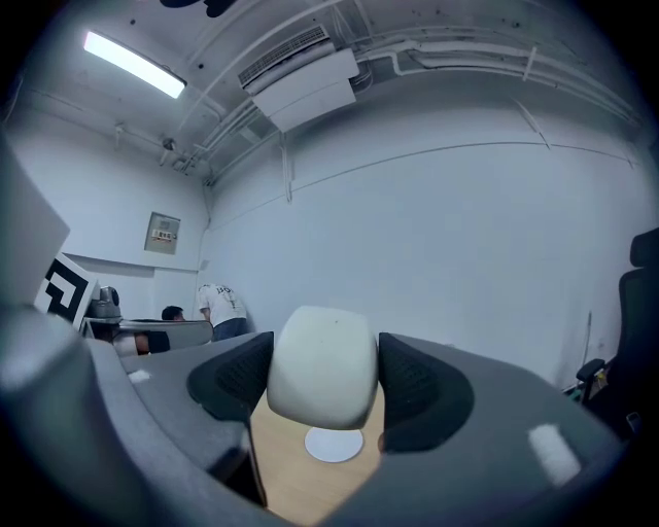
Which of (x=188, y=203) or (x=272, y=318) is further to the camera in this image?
(x=188, y=203)

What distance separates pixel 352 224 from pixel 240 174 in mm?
1817

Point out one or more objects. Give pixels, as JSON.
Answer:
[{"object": "white round plate", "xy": [332, 445]}]

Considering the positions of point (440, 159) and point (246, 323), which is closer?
point (440, 159)

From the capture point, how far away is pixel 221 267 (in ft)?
5.585

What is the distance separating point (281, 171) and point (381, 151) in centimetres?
99.7

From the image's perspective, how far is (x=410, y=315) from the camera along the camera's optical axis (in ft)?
2.775

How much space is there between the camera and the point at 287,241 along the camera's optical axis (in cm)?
129.3

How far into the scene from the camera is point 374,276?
96.6 centimetres

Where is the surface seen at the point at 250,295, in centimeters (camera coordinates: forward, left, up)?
(141.4, 77.3, -34.7)

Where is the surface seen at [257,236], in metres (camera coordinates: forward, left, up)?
(1.467, 0.716, 0.244)

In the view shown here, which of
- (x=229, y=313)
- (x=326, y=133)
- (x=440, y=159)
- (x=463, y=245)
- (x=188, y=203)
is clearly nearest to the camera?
(x=463, y=245)

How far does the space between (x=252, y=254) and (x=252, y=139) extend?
1456 mm

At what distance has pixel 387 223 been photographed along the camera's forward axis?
96.8cm

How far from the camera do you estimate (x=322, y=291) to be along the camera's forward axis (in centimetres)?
110.2

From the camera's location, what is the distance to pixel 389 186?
98.8 centimetres

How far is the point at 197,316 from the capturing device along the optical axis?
1.712 meters

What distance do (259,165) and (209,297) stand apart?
1.586 meters
